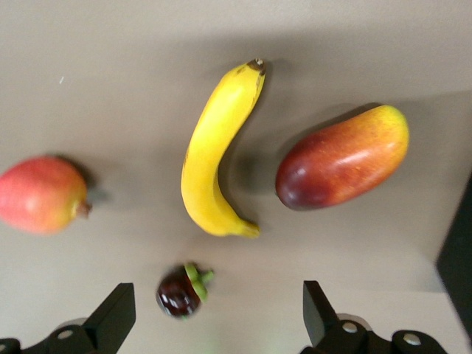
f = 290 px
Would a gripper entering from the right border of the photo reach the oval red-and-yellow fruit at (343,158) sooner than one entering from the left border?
yes
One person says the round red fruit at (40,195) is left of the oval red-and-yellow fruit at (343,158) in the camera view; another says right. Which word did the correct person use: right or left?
left
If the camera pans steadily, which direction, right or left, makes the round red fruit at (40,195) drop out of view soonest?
right
